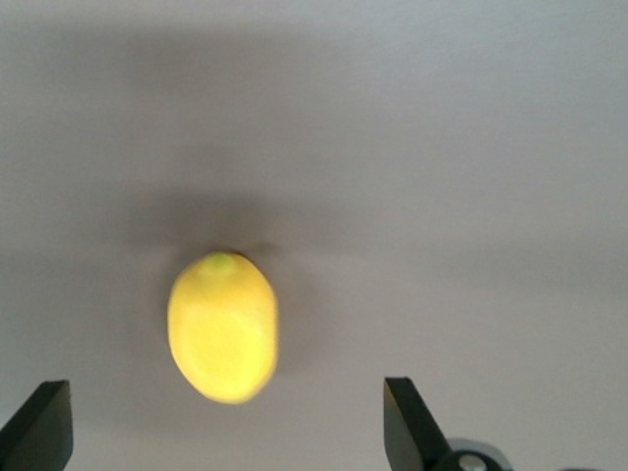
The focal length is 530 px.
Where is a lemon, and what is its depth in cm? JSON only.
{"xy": [222, 327], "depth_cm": 28.5}
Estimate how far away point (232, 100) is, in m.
0.298
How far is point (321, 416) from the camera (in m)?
0.358
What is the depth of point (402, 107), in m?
0.291
